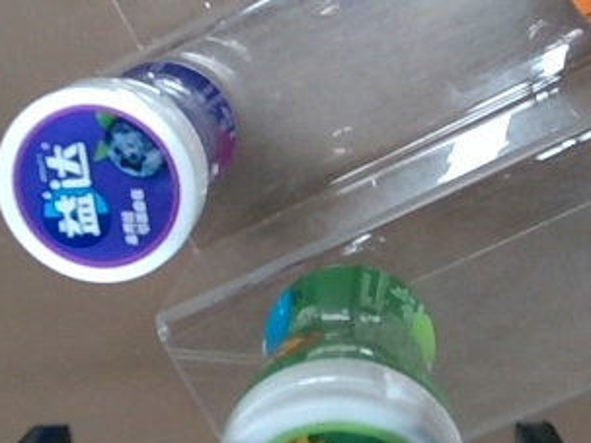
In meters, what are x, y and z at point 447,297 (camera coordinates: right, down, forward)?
(0.046, 0.023, 0.226)

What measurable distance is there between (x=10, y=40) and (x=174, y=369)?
188 millimetres

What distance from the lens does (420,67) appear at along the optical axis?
1.155 feet

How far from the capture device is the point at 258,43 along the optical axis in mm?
357

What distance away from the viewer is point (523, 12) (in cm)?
33.9

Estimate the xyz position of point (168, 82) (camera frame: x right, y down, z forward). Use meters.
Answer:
(-0.041, -0.045, 0.244)

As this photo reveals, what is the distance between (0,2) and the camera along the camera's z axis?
1.201ft

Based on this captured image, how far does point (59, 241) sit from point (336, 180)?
0.18 meters

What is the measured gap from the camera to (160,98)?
0.694ft

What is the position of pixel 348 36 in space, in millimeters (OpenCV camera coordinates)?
(25, -88, 352)

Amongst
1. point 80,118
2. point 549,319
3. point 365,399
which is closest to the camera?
point 365,399

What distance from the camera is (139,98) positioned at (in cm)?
20.2

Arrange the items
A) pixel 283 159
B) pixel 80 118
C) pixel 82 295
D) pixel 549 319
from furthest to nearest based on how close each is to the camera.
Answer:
pixel 82 295
pixel 283 159
pixel 549 319
pixel 80 118

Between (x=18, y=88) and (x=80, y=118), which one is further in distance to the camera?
(x=18, y=88)

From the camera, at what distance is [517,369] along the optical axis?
232 millimetres

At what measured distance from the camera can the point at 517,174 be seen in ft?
0.70

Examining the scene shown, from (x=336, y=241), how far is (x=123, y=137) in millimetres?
69

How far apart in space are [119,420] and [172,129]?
0.870 ft

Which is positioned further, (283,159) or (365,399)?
(283,159)

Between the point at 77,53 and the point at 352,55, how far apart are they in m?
0.13

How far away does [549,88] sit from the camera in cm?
34.7

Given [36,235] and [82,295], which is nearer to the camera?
[36,235]

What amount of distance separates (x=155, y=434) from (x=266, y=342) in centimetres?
22.4
